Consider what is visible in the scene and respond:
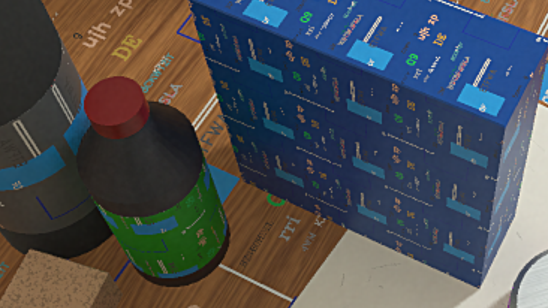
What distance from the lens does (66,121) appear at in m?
0.547

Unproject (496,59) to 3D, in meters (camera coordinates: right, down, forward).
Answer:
(0.106, -0.045, 0.448)

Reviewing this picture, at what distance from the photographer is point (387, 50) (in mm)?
458

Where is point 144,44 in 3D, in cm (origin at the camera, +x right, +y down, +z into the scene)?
(-9.5, -8.2, 72.6)

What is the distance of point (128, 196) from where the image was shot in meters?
0.523

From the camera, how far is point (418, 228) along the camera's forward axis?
0.568m

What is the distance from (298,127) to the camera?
0.543 m

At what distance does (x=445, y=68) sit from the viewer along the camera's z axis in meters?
0.449

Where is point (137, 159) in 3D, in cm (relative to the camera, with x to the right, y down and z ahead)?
(-7.0, 0.2, 51.3)

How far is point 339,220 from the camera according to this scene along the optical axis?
2.043 feet

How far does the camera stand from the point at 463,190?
500mm

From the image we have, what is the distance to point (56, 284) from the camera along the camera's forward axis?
1.951ft
